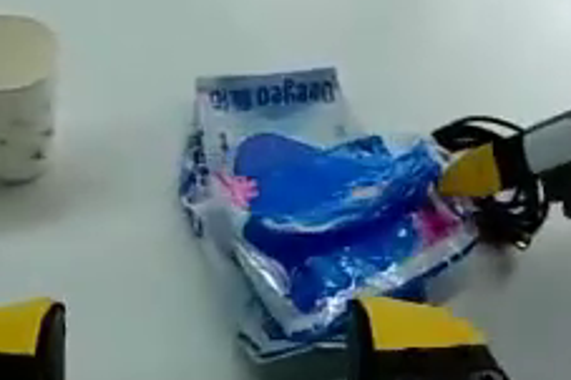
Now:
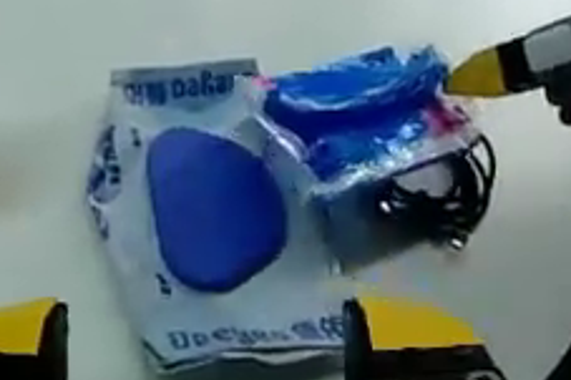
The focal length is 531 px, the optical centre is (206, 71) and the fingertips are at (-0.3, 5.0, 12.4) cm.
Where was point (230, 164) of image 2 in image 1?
[315, 169]
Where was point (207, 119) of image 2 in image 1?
[290, 126]
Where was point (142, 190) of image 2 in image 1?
[231, 192]
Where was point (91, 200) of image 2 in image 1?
[184, 201]
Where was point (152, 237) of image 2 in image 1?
[243, 237]
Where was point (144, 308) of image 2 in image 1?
[239, 303]
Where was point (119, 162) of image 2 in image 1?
[208, 165]
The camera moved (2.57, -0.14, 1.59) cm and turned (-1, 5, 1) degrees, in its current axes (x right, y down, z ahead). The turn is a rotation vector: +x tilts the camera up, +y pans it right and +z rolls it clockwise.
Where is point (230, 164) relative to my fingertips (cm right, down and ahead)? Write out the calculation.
Same point in image 1: (315, 169)
Lens distortion: too large to triangulate
Depth: about 31.5 cm
Right of the camera = (x - centre x) * depth / focal length = (230 - 206) * 31.5 / 531 = 1.4 cm
Down from the camera = (y - centre y) * depth / focal length = (164 - 71) * 31.5 / 531 = 5.5 cm
From the fingertips = (right, down, depth) - fingertips = (1.4, 5.5, 31.5) - (-0.3, 5.0, 12.4) = (1.7, 0.5, 19.1) cm
Is that point where the fingertips would close? no
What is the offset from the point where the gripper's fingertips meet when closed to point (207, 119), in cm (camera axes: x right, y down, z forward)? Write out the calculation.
Same point in image 1: (290, 126)
Lens distortion: small
With the camera's turn undone = (290, 126) rotated by (1, -5, -1) degrees = (244, 115)
Disparity in x = 244 - 207 = 37 px
Pixels from centre = 244 - 206 = 38 px
Depth = (focal length * move right - pixels from centre * move ahead) / disparity = (531 * 2.57 - 38 * 1.59) / 37 = (1364.67 - 60.42) / 37 = 1304.25 / 37 = 35.2 cm
Right of the camera = (x - centre x) * depth / focal length = (207 - 206) * 35.2 / 531 = 0.1 cm
Down from the camera = (y - centre y) * depth / focal length = (119 - 71) * 35.2 / 531 = 3.2 cm
From the fingertips = (right, down, depth) - fingertips = (0.1, 3.2, 35.2) - (-0.3, 5.0, 12.4) = (0.4, -1.8, 22.8) cm
Is that point where the fingertips would close? no
